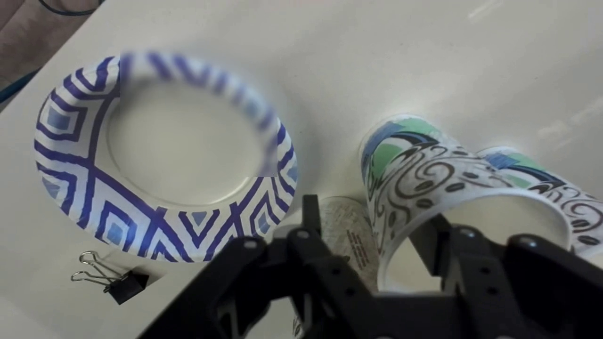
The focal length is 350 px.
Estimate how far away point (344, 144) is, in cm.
25.0
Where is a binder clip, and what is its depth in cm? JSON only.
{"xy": [124, 285], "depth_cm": 29.8}
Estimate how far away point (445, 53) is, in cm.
21.8
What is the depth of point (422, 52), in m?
0.22
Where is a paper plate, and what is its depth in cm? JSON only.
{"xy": [160, 231], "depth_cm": 25.1}
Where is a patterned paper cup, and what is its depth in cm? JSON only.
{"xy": [427, 179], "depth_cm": 15.2}
